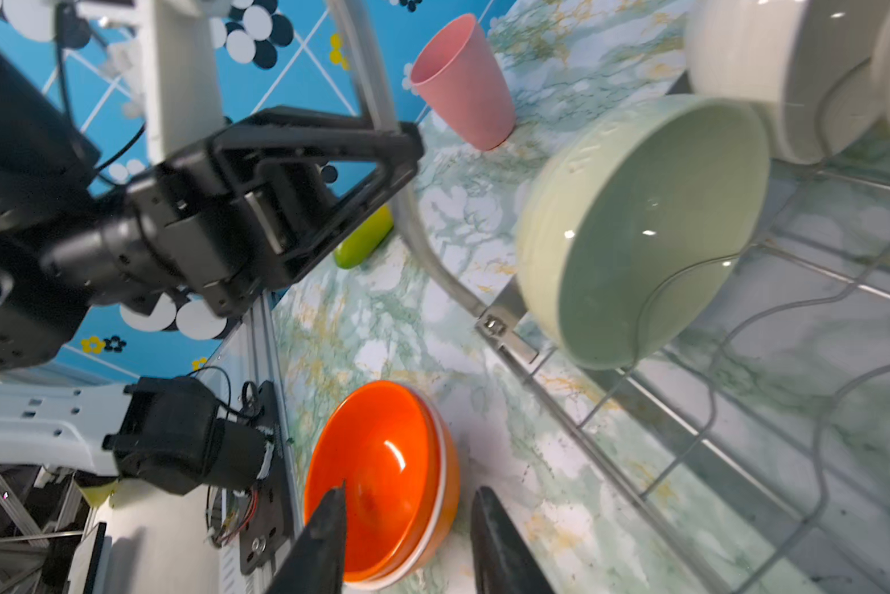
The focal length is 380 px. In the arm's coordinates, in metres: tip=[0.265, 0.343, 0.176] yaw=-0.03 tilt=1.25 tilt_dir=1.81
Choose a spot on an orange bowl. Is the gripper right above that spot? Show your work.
Orange bowl: pixel (377, 448)
Where the gripper would land: (598, 575)
Offset right in the picture ≈ -0.127 m
Offset up in the picture ≈ 0.077 m
Picture right, in the arm's axes = (cos(yaw), sin(yaw)) = (cos(-0.03), sin(-0.03)) = (1.000, -0.030)
Picture up, in the arm's axes = (-sin(yaw), cos(yaw)) = (0.030, 1.000)
Move = offset right * picture right + offset up * picture up = -0.127 * (1.000, -0.030) + 0.077 * (0.030, 1.000) = (-0.125, 0.081) m
Goal = tip + move = (0.265, 0.343) + (-0.125, 0.081) = (0.140, 0.424) m
Length of the move = sqrt((-0.125)^2 + 0.081^2) = 0.149 m
Lined up (within 0.02 m)? 0.149 >= 0.02, so no
